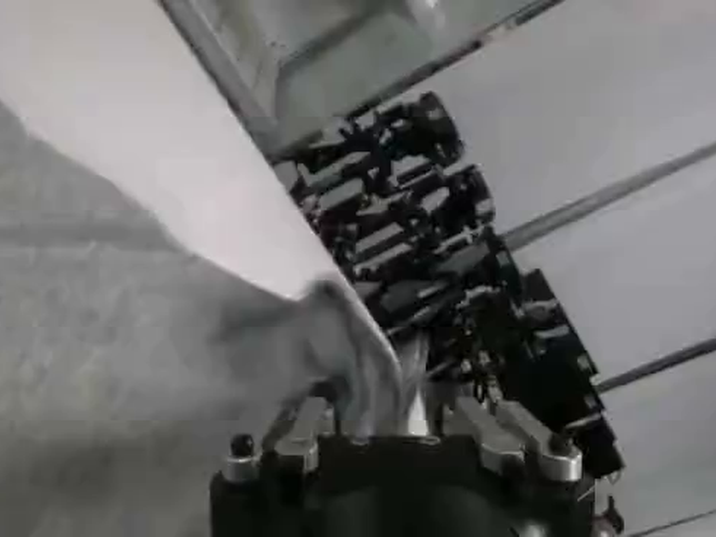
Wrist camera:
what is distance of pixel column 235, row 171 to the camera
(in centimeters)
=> 48.3
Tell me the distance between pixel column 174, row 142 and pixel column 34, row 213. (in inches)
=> 7.1
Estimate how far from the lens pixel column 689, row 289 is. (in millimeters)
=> 2268
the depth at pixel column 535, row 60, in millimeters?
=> 1555
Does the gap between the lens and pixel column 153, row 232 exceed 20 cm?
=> yes
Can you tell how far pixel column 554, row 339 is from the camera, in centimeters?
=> 181.5
